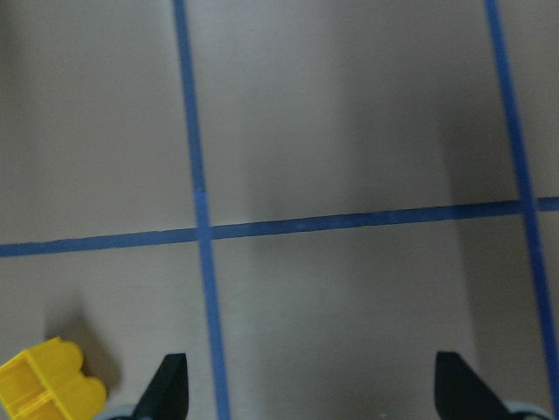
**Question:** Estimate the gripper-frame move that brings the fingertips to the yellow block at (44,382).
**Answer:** Left: 0.168 m, then down: 0.065 m, then forward: 0.097 m

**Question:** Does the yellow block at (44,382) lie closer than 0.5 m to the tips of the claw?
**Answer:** Yes

